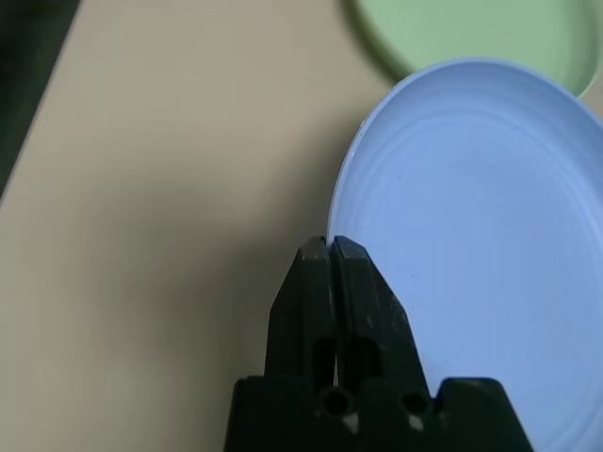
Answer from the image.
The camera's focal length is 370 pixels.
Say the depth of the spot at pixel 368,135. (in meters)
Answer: 0.148
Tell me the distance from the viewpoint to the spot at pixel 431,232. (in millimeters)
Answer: 165
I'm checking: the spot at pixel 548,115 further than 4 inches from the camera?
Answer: yes
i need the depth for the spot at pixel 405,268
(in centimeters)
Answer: 15.9
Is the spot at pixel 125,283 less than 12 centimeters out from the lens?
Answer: no
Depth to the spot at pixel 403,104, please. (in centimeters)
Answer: 15.5
